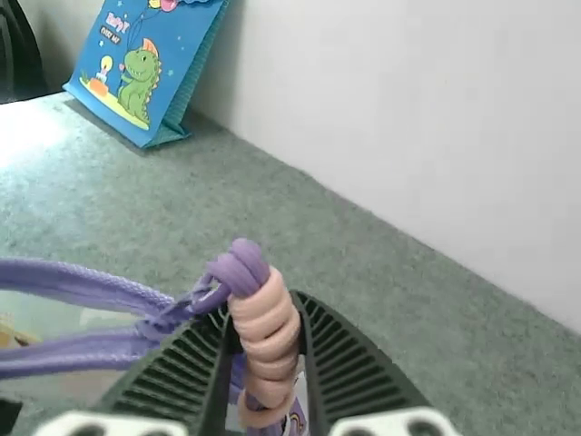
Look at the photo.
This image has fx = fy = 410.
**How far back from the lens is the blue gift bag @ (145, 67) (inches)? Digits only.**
21.4

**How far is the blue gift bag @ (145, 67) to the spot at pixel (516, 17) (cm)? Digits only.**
42.9

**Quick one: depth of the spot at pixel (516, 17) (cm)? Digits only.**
36.2

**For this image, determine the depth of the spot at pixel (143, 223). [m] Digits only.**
0.446

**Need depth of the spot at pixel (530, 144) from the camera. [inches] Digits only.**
15.8

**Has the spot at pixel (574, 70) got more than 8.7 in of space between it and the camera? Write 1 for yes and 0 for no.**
1

